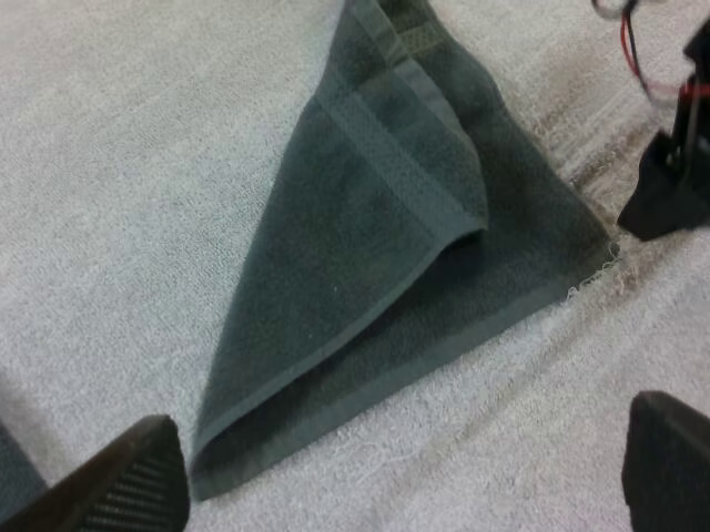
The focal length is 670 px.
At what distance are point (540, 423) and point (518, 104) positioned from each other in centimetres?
21.7

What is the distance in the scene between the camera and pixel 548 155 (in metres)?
0.439

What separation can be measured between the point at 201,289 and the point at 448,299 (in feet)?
0.463

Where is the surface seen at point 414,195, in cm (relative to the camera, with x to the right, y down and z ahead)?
(2.6, -4.8, 39.7)

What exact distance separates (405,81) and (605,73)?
0.147m

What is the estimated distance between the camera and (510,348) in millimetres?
378

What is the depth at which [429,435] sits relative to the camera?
355mm

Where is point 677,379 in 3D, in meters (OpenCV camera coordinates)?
(0.170, 0.056, 0.375)

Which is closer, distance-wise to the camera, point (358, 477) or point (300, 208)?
point (358, 477)

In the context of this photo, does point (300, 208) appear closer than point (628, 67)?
Yes

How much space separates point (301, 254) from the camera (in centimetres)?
39.1

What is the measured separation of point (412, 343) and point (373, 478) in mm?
75

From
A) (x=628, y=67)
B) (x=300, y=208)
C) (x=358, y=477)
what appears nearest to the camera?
(x=358, y=477)

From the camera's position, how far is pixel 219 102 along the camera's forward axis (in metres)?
0.447

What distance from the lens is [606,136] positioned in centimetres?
44.7

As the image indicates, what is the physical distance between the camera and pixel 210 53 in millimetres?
465

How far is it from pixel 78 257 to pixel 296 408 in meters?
0.157

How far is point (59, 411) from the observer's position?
1.154 feet

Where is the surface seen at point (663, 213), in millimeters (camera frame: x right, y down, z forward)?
(141, -31, 327)

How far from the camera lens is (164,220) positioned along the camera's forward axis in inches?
15.97

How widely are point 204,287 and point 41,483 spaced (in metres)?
0.128

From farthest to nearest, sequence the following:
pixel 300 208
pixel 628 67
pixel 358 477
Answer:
pixel 628 67 > pixel 300 208 > pixel 358 477

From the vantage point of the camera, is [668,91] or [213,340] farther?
[668,91]
